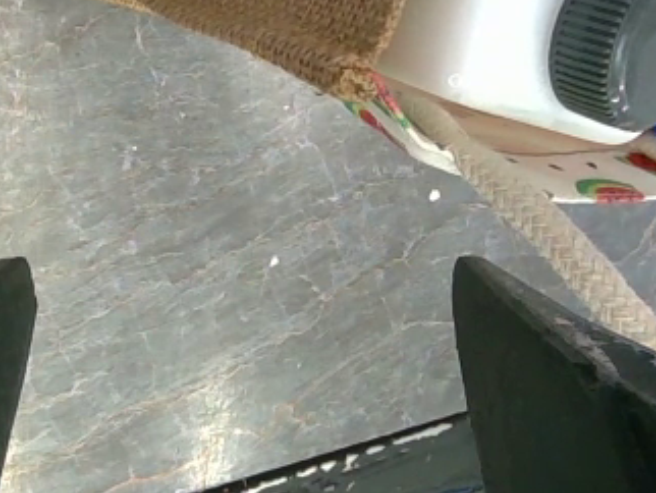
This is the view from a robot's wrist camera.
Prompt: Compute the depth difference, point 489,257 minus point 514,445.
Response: about 347 mm

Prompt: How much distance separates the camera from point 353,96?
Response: about 144 mm

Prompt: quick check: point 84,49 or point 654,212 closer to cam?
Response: point 84,49

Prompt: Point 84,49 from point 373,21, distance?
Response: about 157 mm

